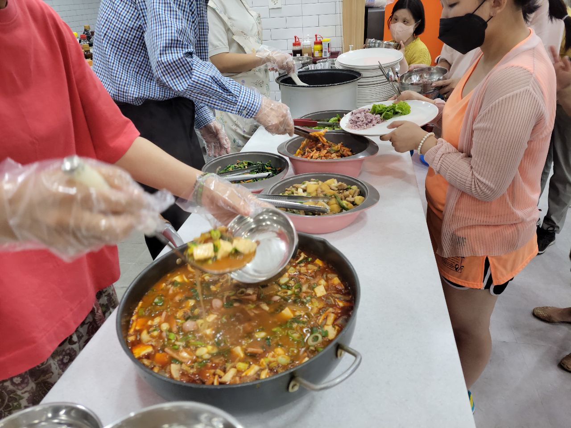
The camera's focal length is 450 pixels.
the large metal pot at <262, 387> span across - 33 centimeters.
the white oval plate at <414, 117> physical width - 26 centimeters.
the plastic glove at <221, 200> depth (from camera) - 90 centimeters.
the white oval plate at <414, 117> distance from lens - 140 centimeters.
